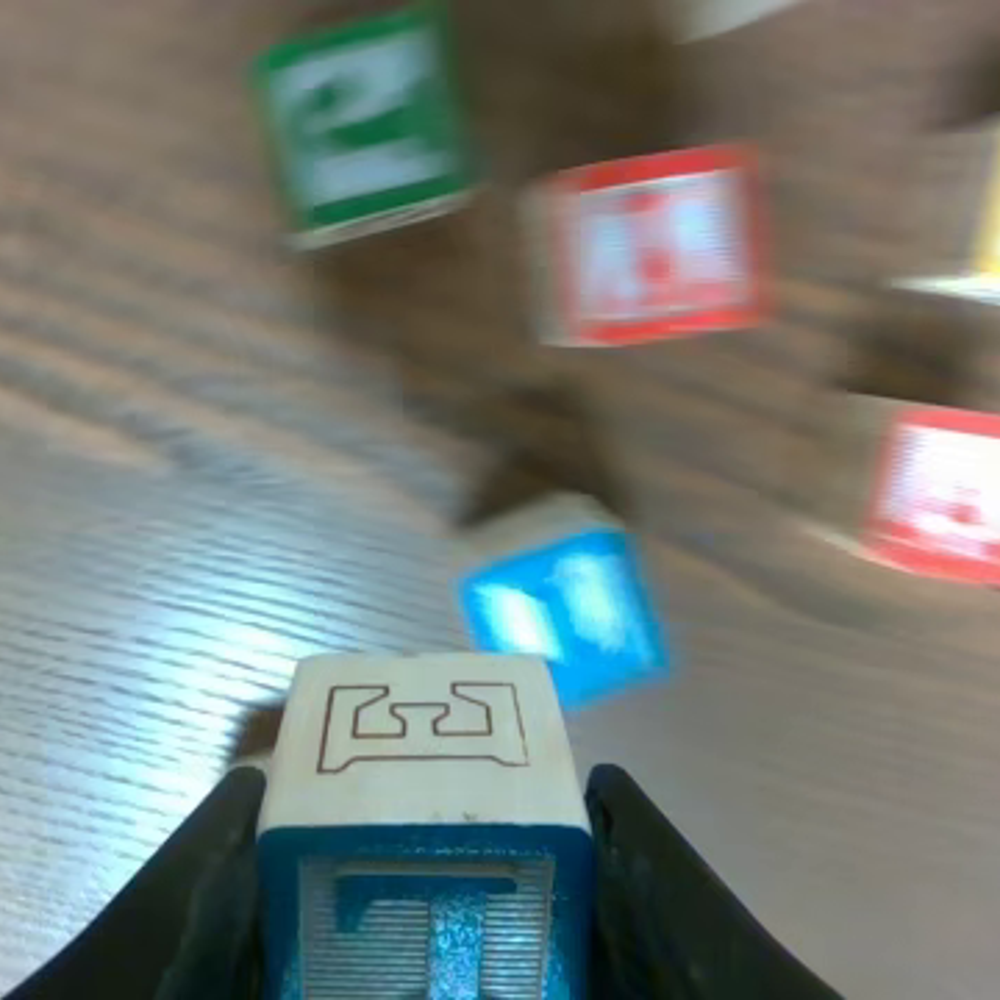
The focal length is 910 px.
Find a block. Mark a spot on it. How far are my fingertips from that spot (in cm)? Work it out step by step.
Where the fingertips would meet: pixel (400, 820), depth ~ 9.5 cm
Block: pixel (368, 148), depth ~ 14.9 cm
Ahead = object depth - fingertip depth = 14.9 - 9.5 = 5.4 cm
Right of the fingertips ~ -0.6 cm
Down from the fingertips ~ -9.2 cm
Total distance = sqrt(ahead**2 + right**2 + down**2) = sqrt(5.4**2 + (-0.6)**2 + (-9.2)**2) = 10.7 cm
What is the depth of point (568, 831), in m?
0.08
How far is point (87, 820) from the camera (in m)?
0.20
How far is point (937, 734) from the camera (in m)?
0.21
